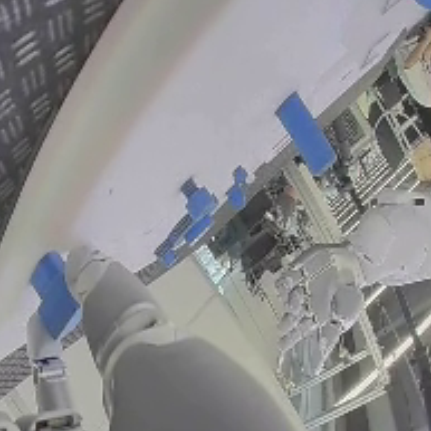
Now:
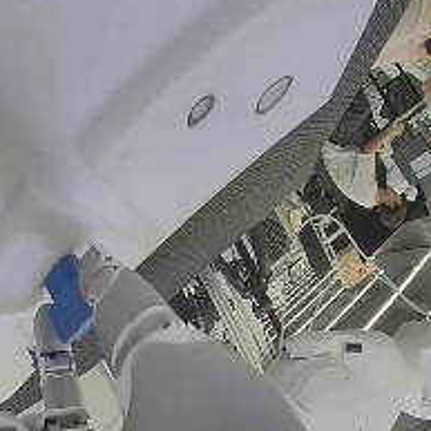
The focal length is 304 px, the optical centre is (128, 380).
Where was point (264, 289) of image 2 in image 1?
[346, 171]
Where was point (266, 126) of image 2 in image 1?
[363, 65]
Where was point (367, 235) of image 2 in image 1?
out of view
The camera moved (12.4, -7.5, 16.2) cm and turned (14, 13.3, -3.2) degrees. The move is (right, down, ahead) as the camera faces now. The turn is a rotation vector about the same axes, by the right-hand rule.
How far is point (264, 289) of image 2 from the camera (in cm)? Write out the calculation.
In image 1: (346, 171)
Lens distortion: too large to triangulate
Depth by eye ≈ 72.4 cm
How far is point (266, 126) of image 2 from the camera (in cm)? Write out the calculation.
In image 1: (363, 65)
Lens distortion: too large to triangulate
Depth by eye ≈ 14.3 cm
